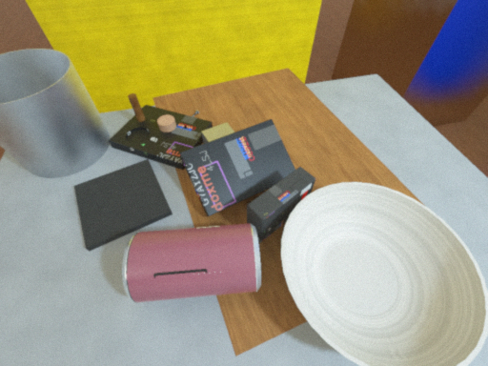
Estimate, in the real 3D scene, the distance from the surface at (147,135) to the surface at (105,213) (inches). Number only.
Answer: 6
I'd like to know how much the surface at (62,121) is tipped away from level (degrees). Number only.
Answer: 90
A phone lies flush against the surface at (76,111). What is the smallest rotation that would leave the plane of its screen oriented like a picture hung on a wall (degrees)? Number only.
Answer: 0
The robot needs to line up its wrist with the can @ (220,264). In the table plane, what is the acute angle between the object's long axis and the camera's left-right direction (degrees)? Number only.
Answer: 5
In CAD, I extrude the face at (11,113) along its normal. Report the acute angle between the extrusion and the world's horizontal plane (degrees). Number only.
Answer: 0
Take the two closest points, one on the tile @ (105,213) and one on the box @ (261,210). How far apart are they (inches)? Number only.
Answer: 4
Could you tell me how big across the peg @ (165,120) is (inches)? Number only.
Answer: 1
